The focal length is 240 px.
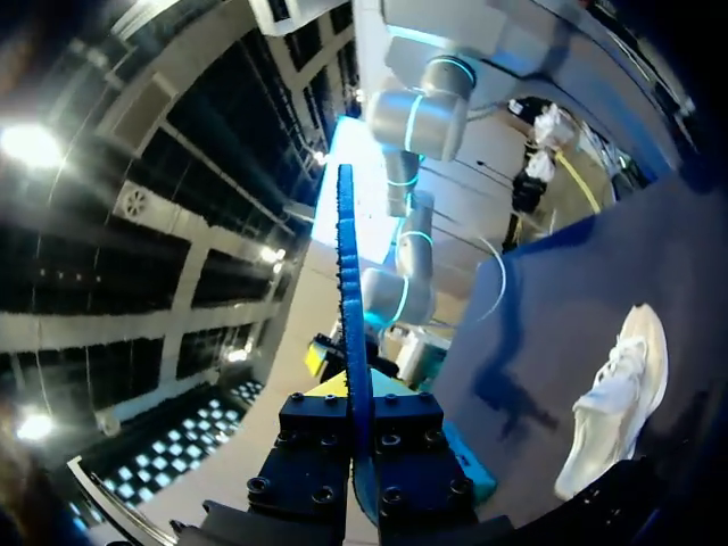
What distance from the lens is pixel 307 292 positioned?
2.410 metres

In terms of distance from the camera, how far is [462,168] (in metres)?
2.122

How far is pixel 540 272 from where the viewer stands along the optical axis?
0.541 meters

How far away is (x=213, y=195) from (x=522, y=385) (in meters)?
5.088

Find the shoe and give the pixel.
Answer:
(620, 393)

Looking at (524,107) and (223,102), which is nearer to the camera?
(524,107)

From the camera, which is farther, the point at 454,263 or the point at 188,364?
the point at 188,364

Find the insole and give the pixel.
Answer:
[350, 296]

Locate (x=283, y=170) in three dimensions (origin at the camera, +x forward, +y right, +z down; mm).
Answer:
(5314, -1918, -2698)

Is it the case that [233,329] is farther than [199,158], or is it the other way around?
[233,329]

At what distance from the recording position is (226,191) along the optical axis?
4.121 m

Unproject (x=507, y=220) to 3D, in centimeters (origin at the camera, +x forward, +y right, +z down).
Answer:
(209.9, 151.1, -60.7)

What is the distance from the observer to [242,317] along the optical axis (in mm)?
5900

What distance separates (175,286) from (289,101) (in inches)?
186.95

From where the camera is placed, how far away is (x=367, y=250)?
1.939 metres

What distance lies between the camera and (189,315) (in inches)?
164.81

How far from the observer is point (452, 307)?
2230 mm

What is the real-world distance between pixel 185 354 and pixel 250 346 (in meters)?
2.485

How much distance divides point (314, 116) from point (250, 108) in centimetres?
218.3
